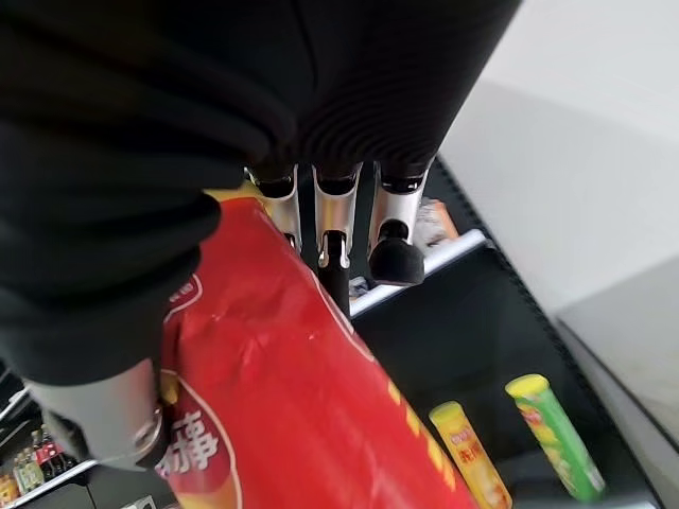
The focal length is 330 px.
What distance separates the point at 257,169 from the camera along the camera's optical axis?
0.384 ft

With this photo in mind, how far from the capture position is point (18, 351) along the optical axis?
5.7 cm

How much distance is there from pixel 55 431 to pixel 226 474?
0.131ft

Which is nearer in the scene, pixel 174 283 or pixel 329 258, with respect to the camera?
pixel 174 283

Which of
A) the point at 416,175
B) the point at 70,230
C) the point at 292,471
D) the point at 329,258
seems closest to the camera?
the point at 70,230

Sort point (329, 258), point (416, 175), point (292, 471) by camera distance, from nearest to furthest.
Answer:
point (292, 471) < point (416, 175) < point (329, 258)

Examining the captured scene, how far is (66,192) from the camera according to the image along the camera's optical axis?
0.151 ft

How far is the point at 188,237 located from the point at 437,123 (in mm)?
57

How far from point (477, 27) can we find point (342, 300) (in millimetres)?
122

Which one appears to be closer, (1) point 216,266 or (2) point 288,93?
(2) point 288,93

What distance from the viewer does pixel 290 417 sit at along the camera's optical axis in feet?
0.302

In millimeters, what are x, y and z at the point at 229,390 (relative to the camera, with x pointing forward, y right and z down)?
(93, -26, 33)

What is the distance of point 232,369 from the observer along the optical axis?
9.5 centimetres

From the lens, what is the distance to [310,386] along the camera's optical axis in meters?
0.098

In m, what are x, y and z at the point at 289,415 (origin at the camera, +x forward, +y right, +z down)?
(0.092, -0.009, 0.040)

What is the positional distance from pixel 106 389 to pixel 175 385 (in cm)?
2.6

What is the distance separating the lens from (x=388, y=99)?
62mm

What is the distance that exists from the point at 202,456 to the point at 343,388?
4.2 cm

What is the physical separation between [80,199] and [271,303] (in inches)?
2.49

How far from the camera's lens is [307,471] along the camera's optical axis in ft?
0.284

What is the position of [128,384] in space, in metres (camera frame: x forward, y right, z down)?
(0.071, -0.041, 0.024)

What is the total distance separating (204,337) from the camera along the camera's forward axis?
0.097m
